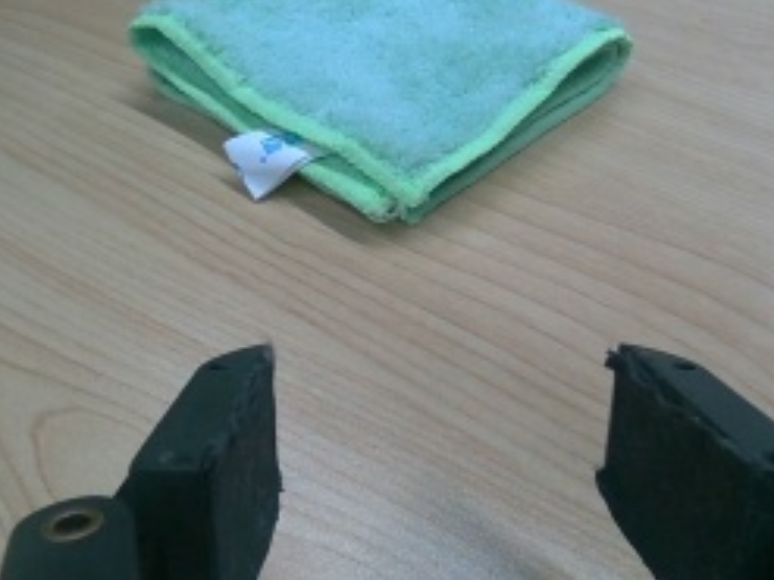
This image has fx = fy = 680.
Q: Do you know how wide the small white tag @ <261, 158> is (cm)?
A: 1.9 cm
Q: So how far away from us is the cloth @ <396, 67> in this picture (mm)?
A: 214 mm
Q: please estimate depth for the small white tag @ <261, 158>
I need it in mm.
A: 195 mm
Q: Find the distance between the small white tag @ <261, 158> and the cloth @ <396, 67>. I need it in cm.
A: 5.5 cm
